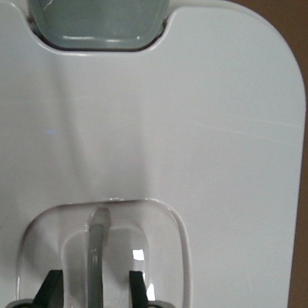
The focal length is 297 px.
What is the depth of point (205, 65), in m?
0.222
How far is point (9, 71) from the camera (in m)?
0.199
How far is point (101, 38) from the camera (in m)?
0.206
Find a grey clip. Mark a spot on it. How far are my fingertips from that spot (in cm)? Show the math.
Where the fingertips would meet: at (95, 297), depth ≈ 16.4 cm
Grey clip: at (96, 23), depth ≈ 20.4 cm
Ahead = object depth - fingertip depth = 20.4 - 16.4 = 4.0 cm
Right of the fingertips ≈ -0.2 cm
Down from the fingertips ≈ -17.5 cm
Straight-line distance = sqrt(ahead^2 + right^2 + down^2) = sqrt(4.0^2 + (-0.2)^2 + (-17.5)^2) = 18.0 cm
